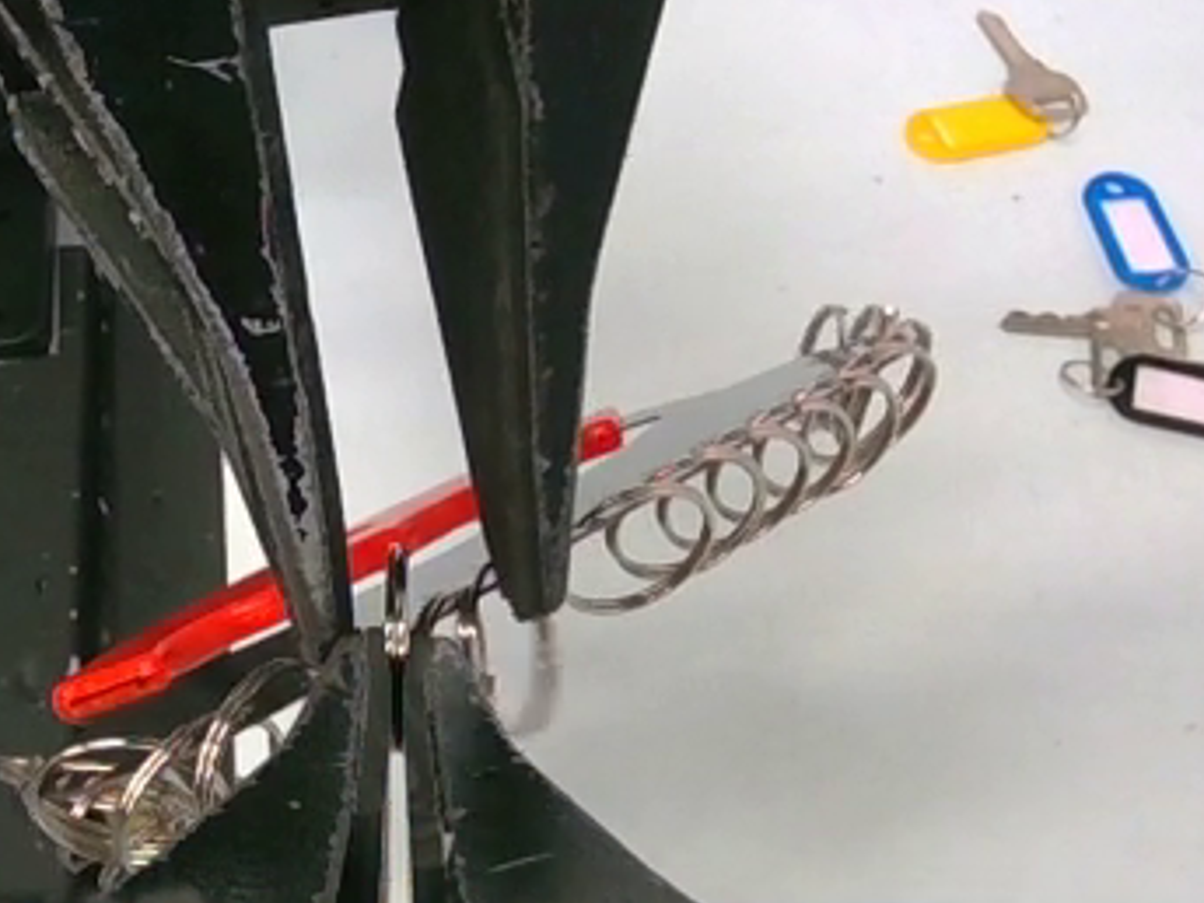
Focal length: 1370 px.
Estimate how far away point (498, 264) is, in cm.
13.6
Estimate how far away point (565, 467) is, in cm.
14.5
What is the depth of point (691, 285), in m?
0.423
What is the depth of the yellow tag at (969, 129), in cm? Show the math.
True size: about 4.3 cm
Endpoints: (908, 141), (1035, 118)
Size in pixels = sqrt((1035 - 908)^2 + (141 - 118)^2) = 129 px
Distance = focal length * true size / size in pixels = 1370 * 4.3 / 129 = 45.7 cm
